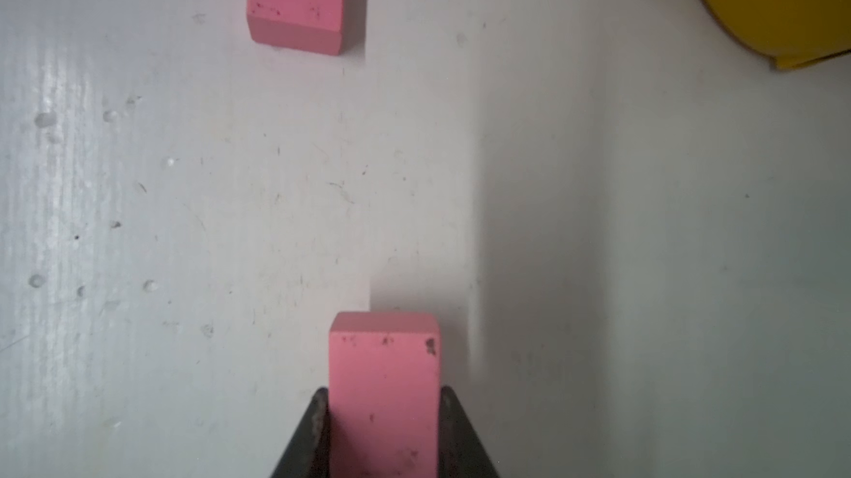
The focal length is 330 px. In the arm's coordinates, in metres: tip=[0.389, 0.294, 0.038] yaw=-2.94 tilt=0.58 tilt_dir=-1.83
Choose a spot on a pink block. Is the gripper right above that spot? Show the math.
Pink block: pixel (385, 348)
Where the gripper would land: (386, 404)
Error right in the image ≈ -0.004 m
Error up in the image ≈ 0.019 m
Image right, in the arm's axes = (cos(yaw), sin(yaw)) = (cos(-2.94), sin(-2.94)) = (-0.980, -0.200)
Image up, in the arm's axes = (-sin(yaw), cos(yaw)) = (0.200, -0.980)
Move = error right × image right + error up × image up = -0.004 × (-0.980, -0.200) + 0.019 × (0.200, -0.980) = (0.008, -0.018) m
New position = tip + move = (0.389, 0.294) + (0.008, -0.018) = (0.397, 0.276) m
Distance to move = √(0.008² + (-0.018)²) = 0.01970 m
Lined up (within 0.02 m)? 0.01970 < 0.02, so yes
